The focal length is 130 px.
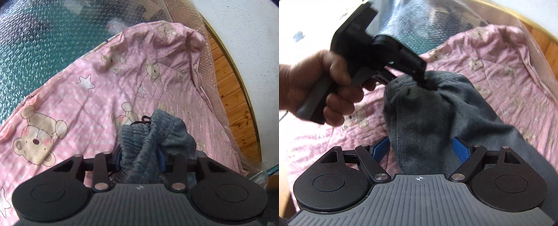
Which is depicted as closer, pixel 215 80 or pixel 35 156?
pixel 35 156

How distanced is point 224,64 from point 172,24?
11.50 inches

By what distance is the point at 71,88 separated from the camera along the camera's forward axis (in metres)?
0.151

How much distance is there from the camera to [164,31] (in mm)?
278

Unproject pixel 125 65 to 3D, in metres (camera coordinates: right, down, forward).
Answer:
(-0.031, -0.106, 0.240)

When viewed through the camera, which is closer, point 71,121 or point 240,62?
point 71,121

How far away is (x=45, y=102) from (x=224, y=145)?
76.4 cm

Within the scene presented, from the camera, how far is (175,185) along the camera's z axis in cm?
6.1

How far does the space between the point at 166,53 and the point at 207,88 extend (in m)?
0.272

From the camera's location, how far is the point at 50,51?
144 mm

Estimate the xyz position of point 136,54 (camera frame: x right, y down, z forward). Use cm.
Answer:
(-0.9, -14.5, 26.7)

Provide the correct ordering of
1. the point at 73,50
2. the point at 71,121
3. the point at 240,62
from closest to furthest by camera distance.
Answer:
the point at 71,121
the point at 73,50
the point at 240,62

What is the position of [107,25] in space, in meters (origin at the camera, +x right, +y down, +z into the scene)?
(-0.077, -0.212, 0.234)

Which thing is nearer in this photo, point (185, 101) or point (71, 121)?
point (71, 121)

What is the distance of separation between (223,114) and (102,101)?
1.942ft

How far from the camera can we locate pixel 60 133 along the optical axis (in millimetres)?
120

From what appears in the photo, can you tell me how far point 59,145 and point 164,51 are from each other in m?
0.325

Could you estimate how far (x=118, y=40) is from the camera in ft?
0.727

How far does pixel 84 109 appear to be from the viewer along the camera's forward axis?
5.99 inches

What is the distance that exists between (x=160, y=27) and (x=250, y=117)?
0.666 metres

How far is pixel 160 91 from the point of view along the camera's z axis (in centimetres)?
30.9

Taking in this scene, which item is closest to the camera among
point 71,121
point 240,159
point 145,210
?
point 145,210

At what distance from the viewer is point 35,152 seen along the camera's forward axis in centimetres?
9.3
